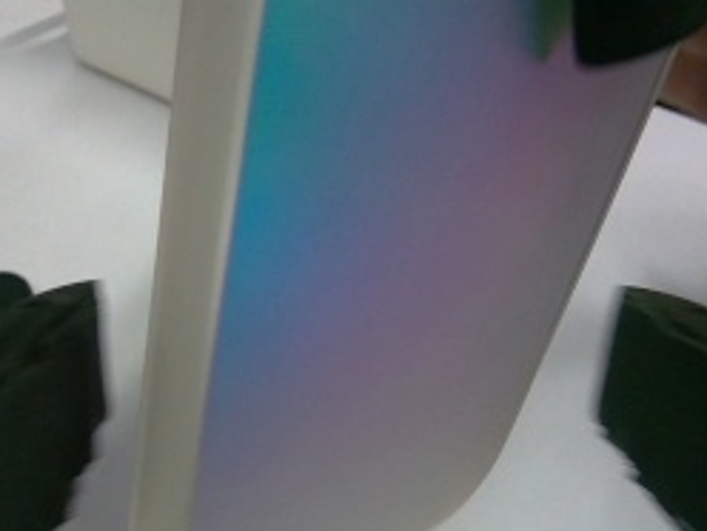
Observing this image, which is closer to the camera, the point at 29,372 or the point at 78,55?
the point at 29,372

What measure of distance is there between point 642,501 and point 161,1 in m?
0.315

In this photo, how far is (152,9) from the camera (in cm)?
32.3

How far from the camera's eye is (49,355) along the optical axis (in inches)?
2.79

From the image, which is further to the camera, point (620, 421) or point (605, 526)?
point (605, 526)

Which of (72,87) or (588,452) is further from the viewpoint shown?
(72,87)

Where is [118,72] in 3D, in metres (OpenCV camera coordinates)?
(-0.141, -0.115, 0.364)

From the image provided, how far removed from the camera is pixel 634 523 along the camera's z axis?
0.228m

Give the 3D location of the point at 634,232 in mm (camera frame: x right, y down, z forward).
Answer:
(156, -18, 363)

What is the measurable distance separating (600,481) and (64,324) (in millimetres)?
221

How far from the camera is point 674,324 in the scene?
0.294ft

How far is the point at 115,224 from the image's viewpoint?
0.286 m

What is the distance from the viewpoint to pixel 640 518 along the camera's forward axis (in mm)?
230

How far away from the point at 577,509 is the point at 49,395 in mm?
209

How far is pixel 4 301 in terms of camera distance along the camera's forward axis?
0.229 m

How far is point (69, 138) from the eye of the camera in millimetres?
326

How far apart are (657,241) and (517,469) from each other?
0.188 meters
